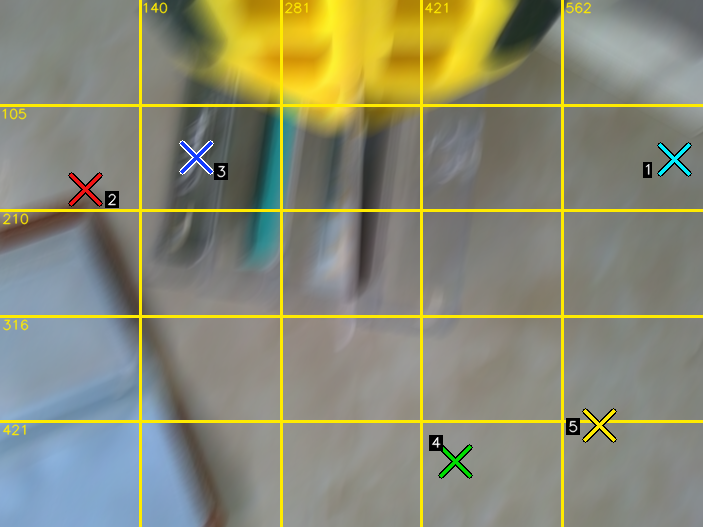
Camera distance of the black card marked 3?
Around 6.9 inches
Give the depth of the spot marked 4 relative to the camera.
Around 8.5 inches
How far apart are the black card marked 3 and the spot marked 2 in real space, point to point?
Around 2.3 inches
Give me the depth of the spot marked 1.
Around 9.6 inches
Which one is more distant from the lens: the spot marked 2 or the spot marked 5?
The spot marked 5
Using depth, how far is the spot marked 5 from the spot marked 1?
Around 6.1 inches
